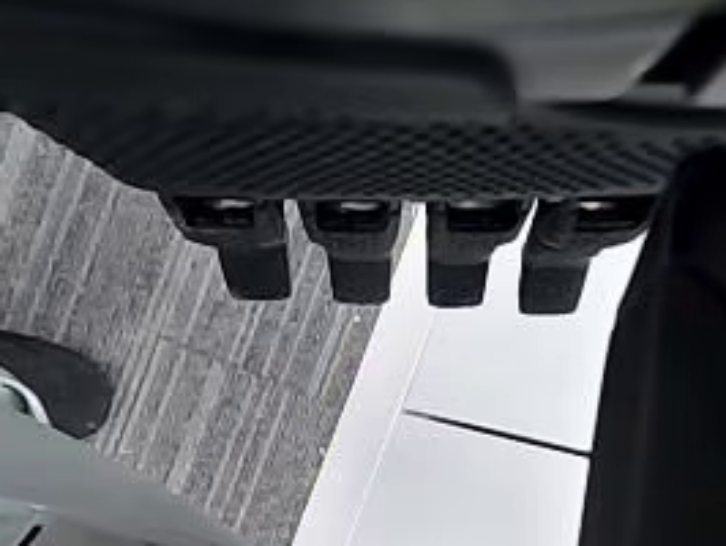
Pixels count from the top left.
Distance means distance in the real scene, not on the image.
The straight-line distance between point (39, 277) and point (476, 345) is 28 centimetres.
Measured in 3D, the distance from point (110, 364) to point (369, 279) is 41 centimetres.
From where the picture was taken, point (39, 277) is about 55 centimetres away.
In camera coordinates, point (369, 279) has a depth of 19 centimetres.
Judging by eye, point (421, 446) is 51 centimetres from the camera.
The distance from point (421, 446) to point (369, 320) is 15 centimetres.
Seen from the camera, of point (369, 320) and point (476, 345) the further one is point (369, 320).
